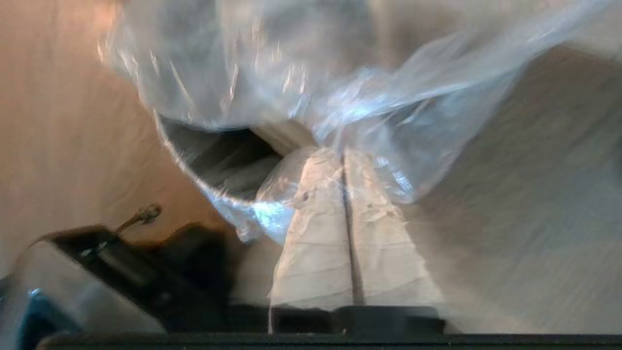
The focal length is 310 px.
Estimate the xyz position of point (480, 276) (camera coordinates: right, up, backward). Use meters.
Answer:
(0.254, -0.153, -0.467)

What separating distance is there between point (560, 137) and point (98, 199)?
0.945m

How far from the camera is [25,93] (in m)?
0.812

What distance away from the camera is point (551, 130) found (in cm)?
40.9

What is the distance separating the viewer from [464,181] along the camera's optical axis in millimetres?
458

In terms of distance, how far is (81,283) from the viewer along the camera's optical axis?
429 mm

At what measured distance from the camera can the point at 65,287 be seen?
0.446 meters

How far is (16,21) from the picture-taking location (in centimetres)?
77.9

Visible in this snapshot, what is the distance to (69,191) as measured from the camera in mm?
818

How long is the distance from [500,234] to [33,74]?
1092mm

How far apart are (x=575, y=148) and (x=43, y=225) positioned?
4.037ft

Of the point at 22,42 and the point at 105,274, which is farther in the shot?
the point at 22,42

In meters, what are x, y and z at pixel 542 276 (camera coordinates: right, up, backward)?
(0.325, -0.144, -0.436)

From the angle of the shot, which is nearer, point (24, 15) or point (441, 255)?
point (441, 255)

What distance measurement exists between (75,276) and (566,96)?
704 mm

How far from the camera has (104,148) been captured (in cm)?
74.0
